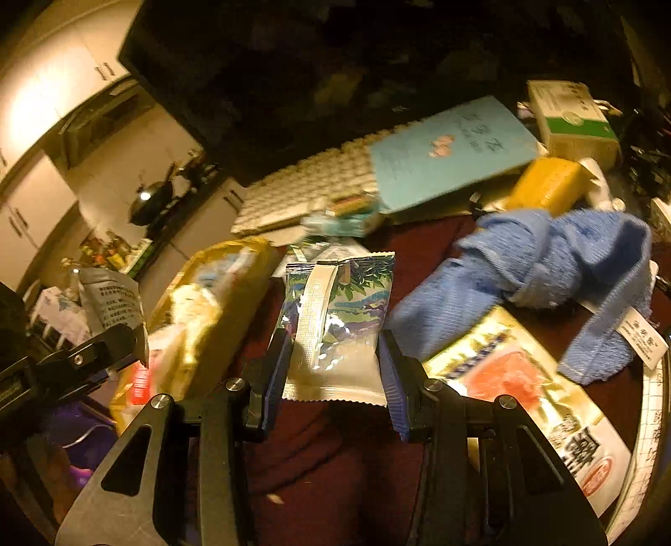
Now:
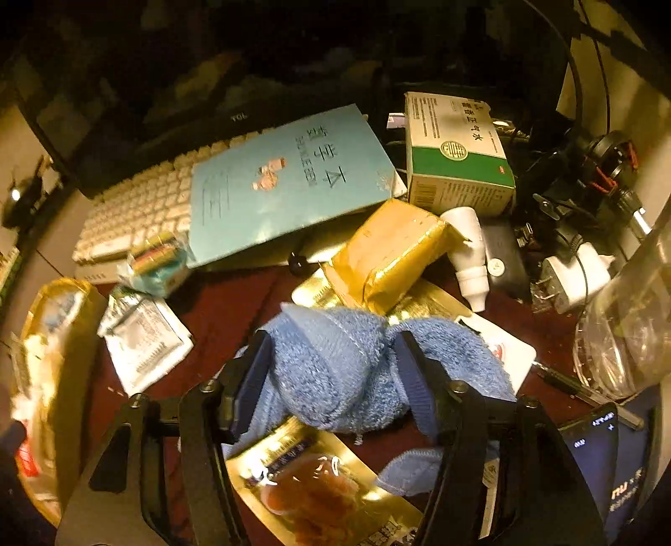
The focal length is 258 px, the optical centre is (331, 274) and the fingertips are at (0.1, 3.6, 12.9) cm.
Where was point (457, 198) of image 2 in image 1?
[582, 151]
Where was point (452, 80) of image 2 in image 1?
[551, 72]
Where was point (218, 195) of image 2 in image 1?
[398, 164]
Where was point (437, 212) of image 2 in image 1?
[573, 160]
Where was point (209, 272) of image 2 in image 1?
[395, 225]
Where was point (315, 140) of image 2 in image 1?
[471, 121]
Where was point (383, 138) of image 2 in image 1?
[519, 122]
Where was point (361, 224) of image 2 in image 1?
[516, 181]
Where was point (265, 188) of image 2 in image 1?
[441, 156]
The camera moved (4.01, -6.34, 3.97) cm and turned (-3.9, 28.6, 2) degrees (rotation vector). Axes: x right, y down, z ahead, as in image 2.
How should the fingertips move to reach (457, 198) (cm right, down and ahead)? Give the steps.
In image 1: (582, 151)
Lens distortion: too large to triangulate
Estimated depth ≈ 14.4 cm
Right of the camera ≈ 7.9 cm
Down from the camera ≈ -4.8 cm
Offset = (right, down, depth) - fingertips = (7.9, -4.8, 14.4) - (0.1, 3.6, 12.9) = (7.8, -8.4, 1.5) cm
Would the fingertips close on that exact spot? no
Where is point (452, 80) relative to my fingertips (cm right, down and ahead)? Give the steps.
In image 1: (551, 72)
Lens distortion: too large to triangulate
Estimated depth ≈ 17.0 cm
Right of the camera ≈ 11.3 cm
Down from the camera ≈ -18.2 cm
Offset = (right, down, depth) - fingertips = (11.3, -18.2, 17.0) - (0.1, 3.6, 12.9) = (11.2, -21.8, 4.1) cm
Would the fingertips close on that exact spot? no
